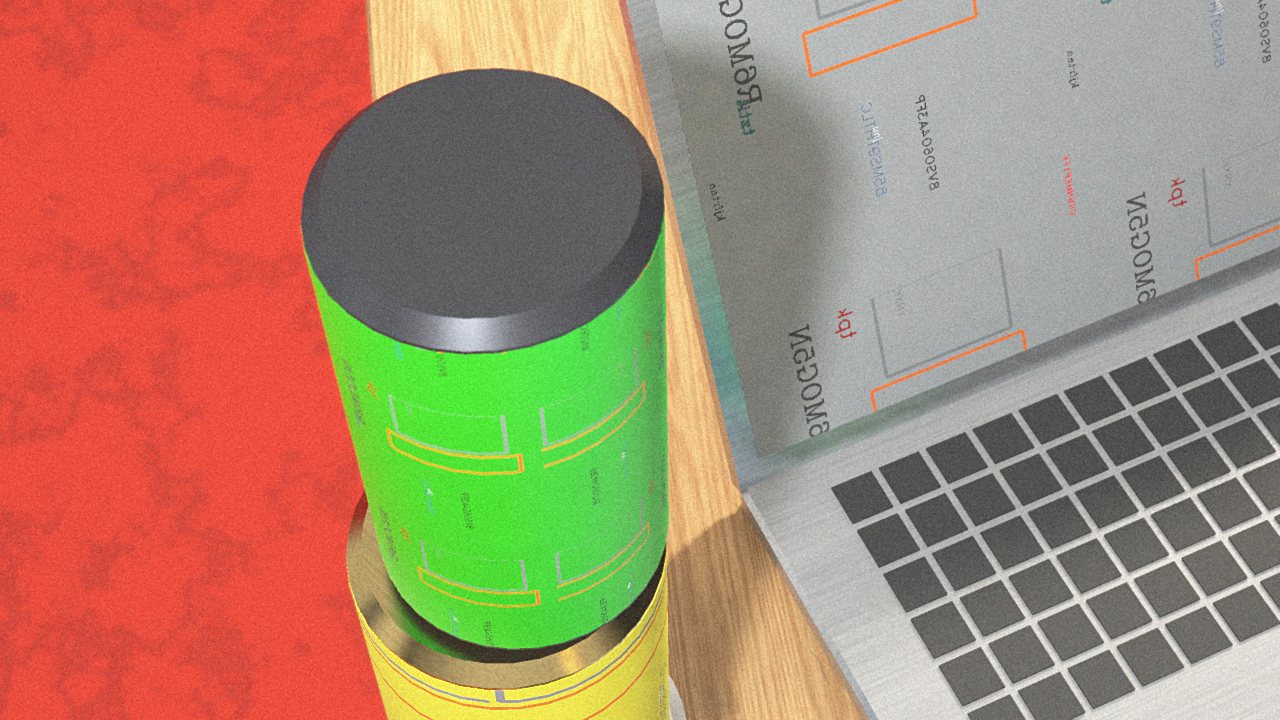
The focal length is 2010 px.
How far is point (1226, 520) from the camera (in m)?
0.69
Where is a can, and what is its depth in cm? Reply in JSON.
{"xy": [500, 347], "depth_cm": 34.6}
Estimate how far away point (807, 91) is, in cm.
65.5
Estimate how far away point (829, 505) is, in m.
0.70
